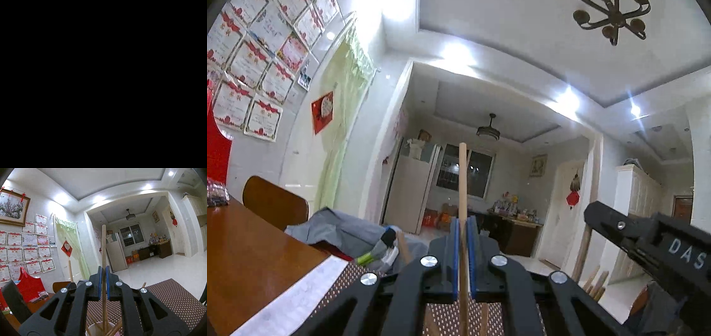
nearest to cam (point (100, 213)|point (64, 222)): point (64, 222)
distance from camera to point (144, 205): 303 cm
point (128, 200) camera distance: 215 cm
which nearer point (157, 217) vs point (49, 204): point (49, 204)
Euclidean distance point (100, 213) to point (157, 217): 289 cm
